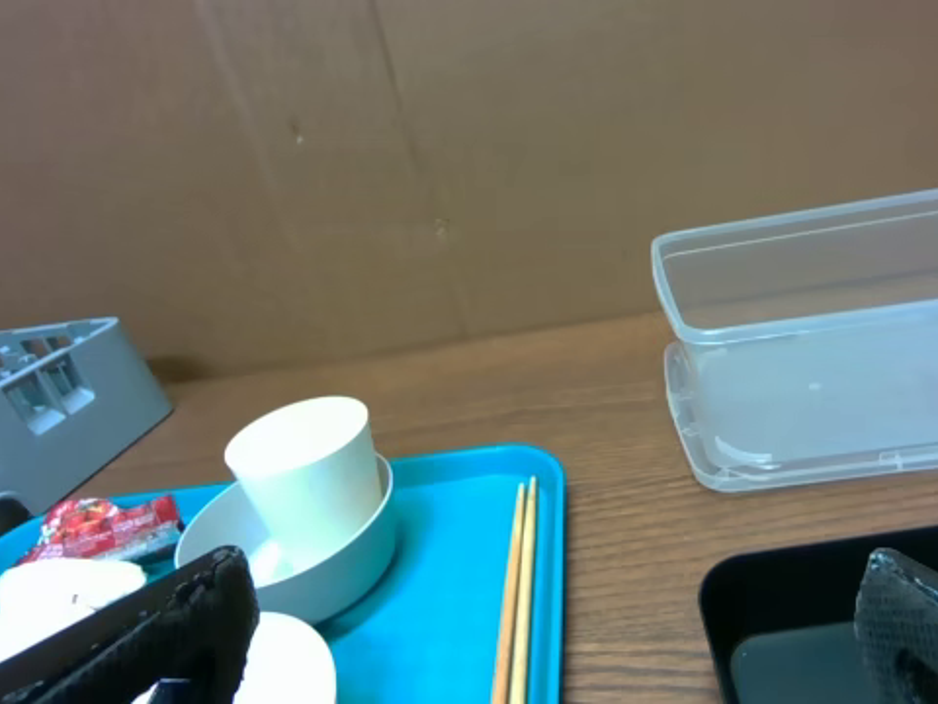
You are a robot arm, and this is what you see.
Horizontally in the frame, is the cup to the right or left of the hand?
left

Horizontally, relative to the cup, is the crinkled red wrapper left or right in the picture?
left

